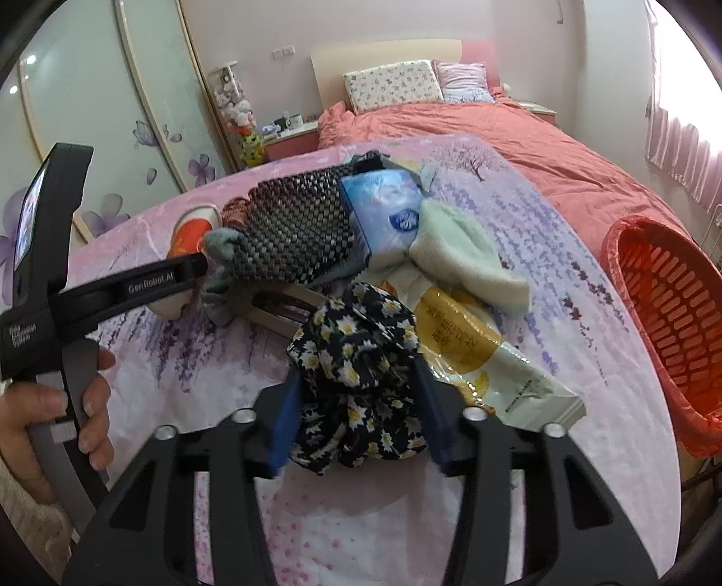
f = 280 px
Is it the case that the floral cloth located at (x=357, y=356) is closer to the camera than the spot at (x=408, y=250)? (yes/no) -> Yes
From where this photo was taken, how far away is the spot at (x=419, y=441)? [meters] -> Its depth is about 0.098m.
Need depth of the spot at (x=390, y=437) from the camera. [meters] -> The spot at (x=390, y=437) sits about 0.098m away.
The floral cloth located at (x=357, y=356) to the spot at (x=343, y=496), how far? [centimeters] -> ~7.3cm
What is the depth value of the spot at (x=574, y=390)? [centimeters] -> The spot at (x=574, y=390) sits about 11.3cm away.
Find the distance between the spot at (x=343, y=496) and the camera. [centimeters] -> It's roughly 10.6cm from the lens.
